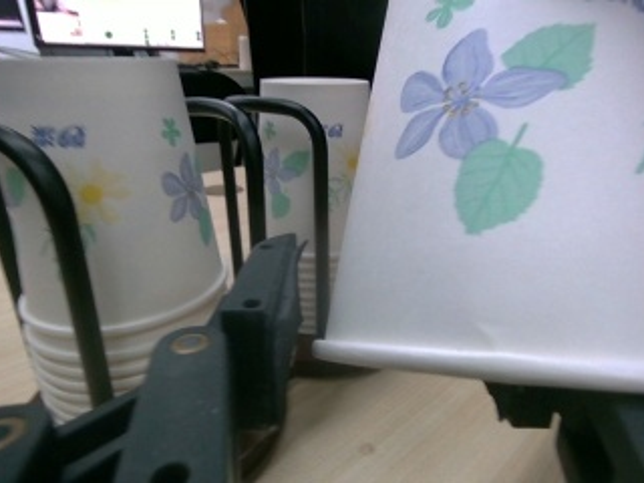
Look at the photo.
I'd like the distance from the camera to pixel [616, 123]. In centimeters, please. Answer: Roughly 6.6 cm
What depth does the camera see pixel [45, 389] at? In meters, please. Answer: Roughly 0.156 m
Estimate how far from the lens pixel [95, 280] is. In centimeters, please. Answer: Roughly 13.6 cm
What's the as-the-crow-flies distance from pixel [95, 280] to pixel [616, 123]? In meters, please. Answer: Roughly 0.138 m
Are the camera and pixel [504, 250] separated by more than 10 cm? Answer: No
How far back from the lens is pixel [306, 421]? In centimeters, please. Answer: Roughly 19.2 cm
